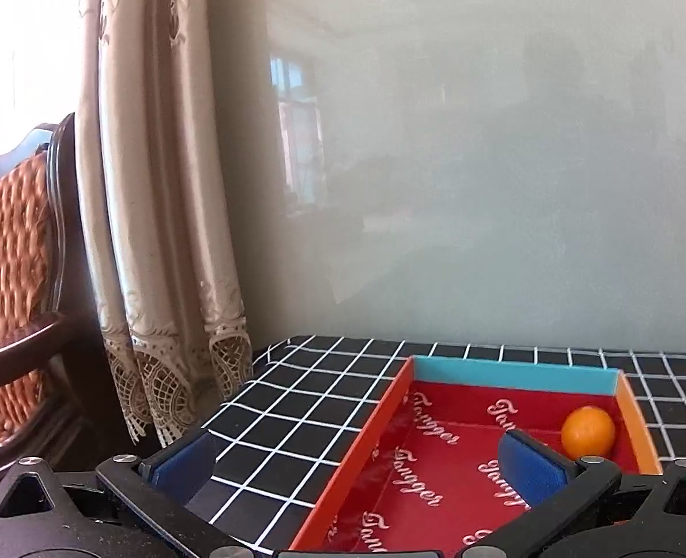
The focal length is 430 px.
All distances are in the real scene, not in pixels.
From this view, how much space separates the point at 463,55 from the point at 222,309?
45.3 cm

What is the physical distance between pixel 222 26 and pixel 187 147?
219mm

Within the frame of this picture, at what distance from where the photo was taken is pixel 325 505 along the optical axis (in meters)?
0.184

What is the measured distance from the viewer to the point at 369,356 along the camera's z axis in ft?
1.582

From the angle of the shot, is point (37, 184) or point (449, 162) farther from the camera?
point (37, 184)

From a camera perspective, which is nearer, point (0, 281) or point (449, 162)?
point (449, 162)

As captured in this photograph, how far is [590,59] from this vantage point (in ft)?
1.297

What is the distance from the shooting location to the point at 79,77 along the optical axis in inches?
18.25

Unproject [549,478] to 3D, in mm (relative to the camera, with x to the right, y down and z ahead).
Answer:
(53, 50, 92)

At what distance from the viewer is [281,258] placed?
24.05 inches

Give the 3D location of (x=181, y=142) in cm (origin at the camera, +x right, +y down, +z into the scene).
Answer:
(-21.4, -18.6, 52.5)

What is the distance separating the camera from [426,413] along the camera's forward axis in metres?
0.336

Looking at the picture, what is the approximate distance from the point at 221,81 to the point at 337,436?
526 millimetres

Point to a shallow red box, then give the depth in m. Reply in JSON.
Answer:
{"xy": [474, 473], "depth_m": 0.264}

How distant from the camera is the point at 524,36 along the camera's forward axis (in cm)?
41.9

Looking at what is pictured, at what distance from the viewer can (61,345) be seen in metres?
0.525

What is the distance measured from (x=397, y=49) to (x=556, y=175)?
245mm
